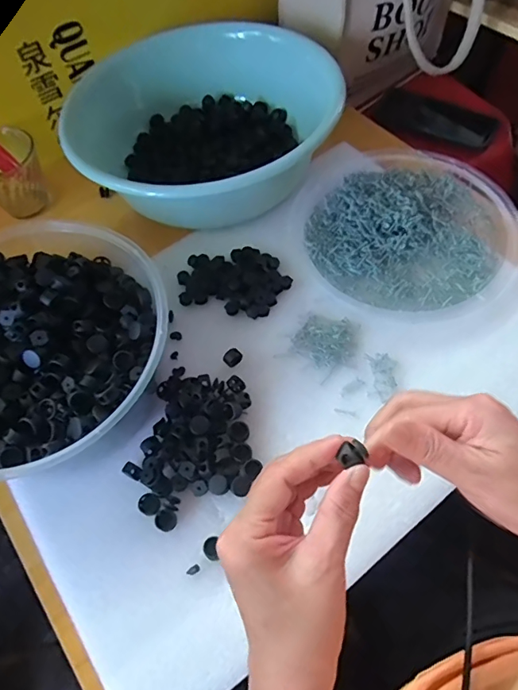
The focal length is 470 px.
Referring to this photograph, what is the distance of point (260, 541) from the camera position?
0.800 feet

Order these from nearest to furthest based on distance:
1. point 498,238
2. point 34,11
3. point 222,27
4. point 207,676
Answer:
point 207,676
point 498,238
point 222,27
point 34,11

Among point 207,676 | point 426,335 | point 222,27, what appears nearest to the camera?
point 207,676

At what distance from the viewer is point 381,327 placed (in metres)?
0.473

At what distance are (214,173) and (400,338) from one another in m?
0.311

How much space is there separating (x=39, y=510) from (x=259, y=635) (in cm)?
25.6

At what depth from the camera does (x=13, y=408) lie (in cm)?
39.0

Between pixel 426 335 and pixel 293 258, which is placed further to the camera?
pixel 293 258

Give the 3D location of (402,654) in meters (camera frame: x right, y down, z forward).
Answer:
(0.141, 0.305, 0.451)

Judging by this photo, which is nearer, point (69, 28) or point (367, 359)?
point (367, 359)

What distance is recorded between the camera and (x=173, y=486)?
41.1 cm

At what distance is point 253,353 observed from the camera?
47.3cm

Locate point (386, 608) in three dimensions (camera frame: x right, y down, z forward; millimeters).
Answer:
(132, 273, 474)

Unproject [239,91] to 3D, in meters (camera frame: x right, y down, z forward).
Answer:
(-0.026, -0.344, 0.645)

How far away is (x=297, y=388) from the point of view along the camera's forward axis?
45.3 cm

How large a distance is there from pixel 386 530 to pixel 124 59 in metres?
0.596

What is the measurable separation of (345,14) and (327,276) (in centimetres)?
35.3

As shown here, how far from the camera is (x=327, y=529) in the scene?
9.86 inches

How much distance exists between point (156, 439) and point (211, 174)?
34.2 centimetres

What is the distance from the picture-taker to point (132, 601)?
0.375 m

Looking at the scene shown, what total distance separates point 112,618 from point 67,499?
10.5cm

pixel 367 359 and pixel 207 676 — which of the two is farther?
pixel 367 359

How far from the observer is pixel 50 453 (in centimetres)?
35.2
